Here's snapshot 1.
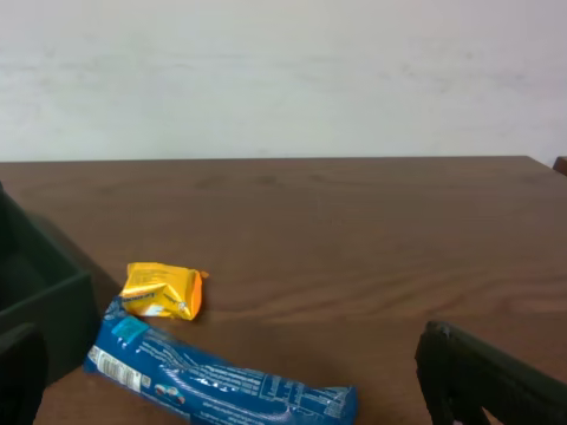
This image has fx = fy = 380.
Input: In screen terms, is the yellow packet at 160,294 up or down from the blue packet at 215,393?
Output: up
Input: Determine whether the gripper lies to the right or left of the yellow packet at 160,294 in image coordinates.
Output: right
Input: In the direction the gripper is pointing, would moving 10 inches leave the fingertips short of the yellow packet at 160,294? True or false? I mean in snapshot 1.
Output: False
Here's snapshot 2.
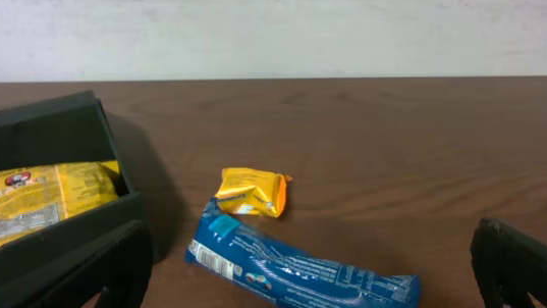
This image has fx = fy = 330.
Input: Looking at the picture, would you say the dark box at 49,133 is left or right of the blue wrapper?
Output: left
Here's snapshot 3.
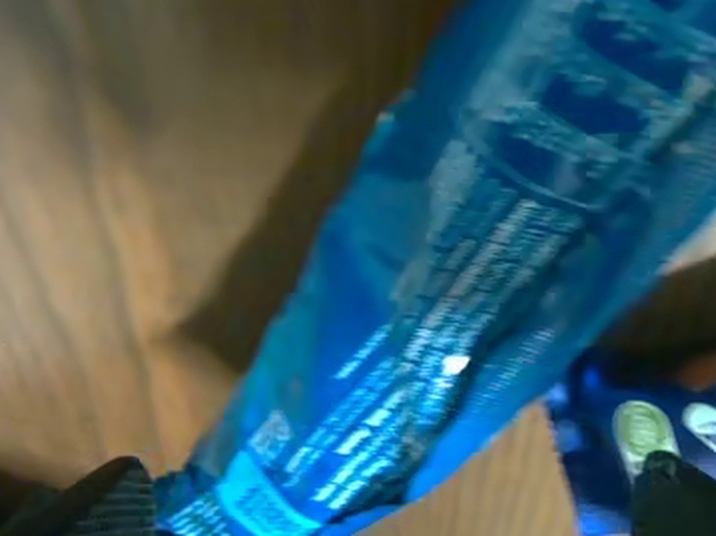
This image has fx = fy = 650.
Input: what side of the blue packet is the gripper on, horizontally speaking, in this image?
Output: left
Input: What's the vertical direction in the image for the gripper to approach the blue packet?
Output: up
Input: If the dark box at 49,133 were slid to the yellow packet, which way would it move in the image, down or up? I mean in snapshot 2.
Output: down
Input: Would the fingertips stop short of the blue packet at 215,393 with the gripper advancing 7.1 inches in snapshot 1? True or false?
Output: False
